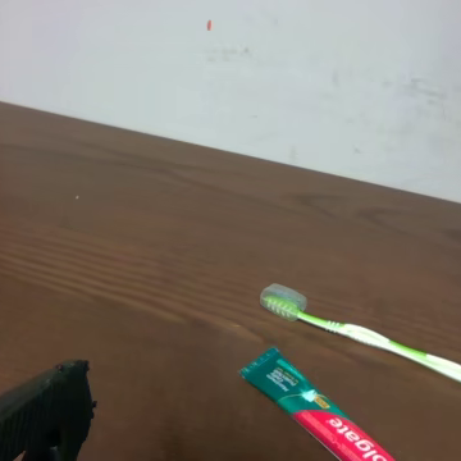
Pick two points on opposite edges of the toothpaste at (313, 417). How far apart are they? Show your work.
True size: about 2.2 cm
Opposite edges: (305, 427), (329, 401)
Size in the image = sqrt((329 - 305)^2 + (427 - 401)^2) = 35 px
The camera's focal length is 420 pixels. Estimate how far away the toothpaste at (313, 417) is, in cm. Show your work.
Distance from the camera = focal length * true size / size in the image = 420 * 2.2 / 35 = 26.4 cm
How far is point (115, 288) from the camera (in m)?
0.348
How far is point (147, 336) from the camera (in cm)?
31.2
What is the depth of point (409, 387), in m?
0.311
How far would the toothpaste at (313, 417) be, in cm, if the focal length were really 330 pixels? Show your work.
Distance from the camera = focal length * true size / size in the image = 330 * 2.2 / 35 = 20.7 cm
